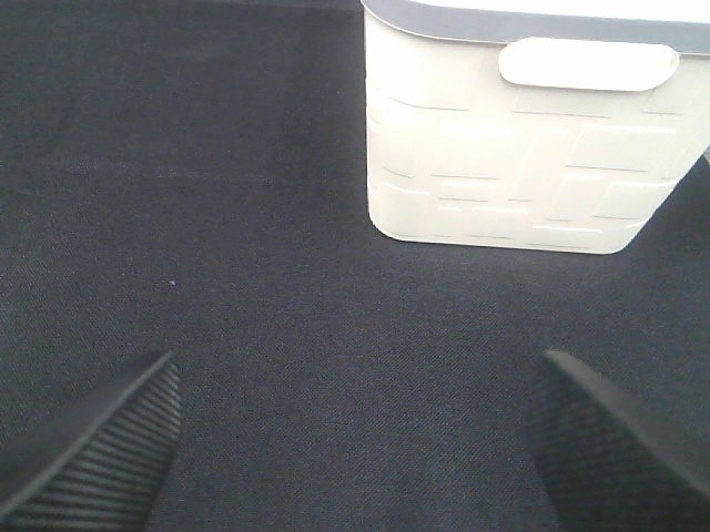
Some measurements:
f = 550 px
**Question:** If I'm looking through this camera, how far away is the spot at column 638, row 177?
**Answer:** 14.6 in

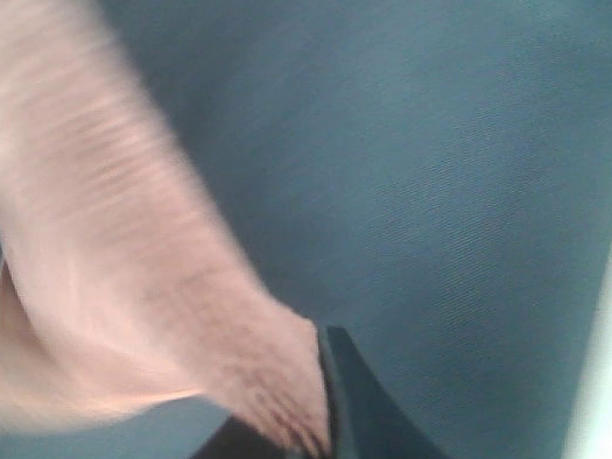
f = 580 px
**Question:** If I'm looking through this camera, how far away is the spot at column 202, row 409?
**Answer:** 13.1 in

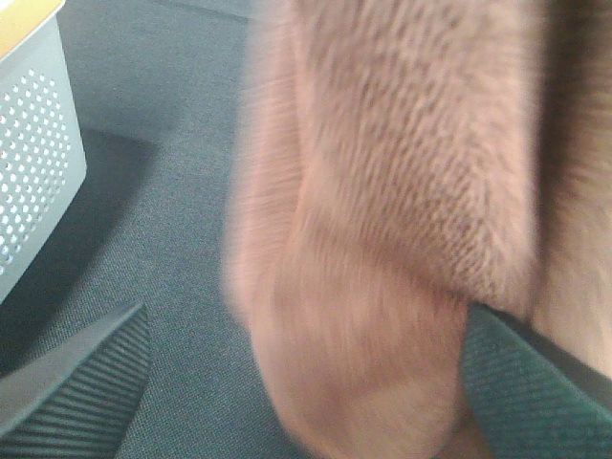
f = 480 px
**Question:** If I'm looking through this camera, how far away is the spot at column 188, row 67?
**Answer:** 25.1 in

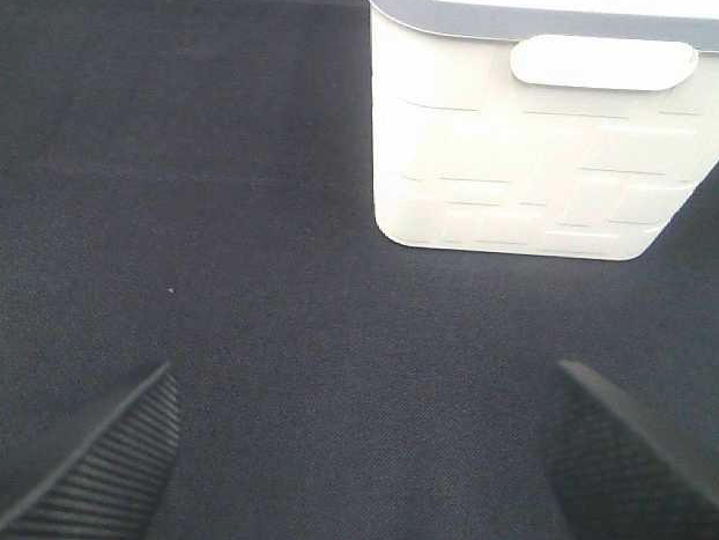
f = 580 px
**Question:** If I'm looking through this camera, how far away is the spot at column 8, row 267?
**Answer:** 17.0 in

